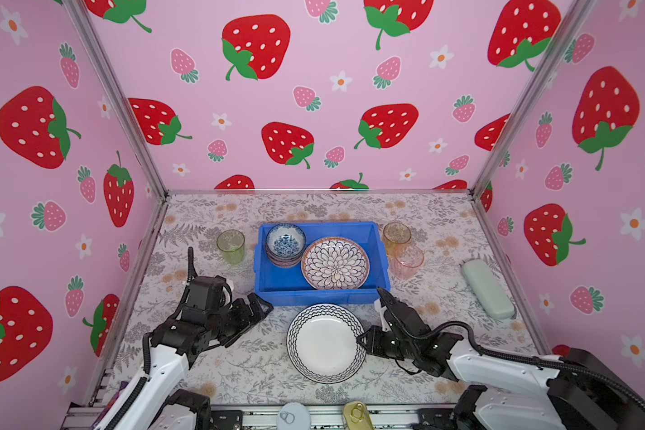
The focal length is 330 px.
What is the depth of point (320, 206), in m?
1.20
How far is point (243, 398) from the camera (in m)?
0.80
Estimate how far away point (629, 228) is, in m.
0.68
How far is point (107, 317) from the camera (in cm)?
93.7
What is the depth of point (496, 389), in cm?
63.4
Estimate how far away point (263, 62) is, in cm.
91.7
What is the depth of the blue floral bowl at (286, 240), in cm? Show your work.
Endpoints: (286, 223), (286, 258)
Physical size ≈ 10.7 cm
Size in pixels = 258 - 223 = 35 px
Depth = focal length · physical size / size in pixels = 330 · 10.7 / 35 = 100.9 cm
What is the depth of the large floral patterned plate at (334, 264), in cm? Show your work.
Endpoints: (300, 264), (369, 264)
Physical size ≈ 21.1 cm
Size in pixels = 369 - 300 = 69 px
Depth = focal length · physical size / size in pixels = 330 · 21.1 / 69 = 100.9 cm
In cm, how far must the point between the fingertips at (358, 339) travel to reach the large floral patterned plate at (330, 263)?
24.6
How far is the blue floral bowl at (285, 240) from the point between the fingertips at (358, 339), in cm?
35.0
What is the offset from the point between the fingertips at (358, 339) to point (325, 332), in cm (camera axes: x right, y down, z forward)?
-8.6, -1.2, 2.2
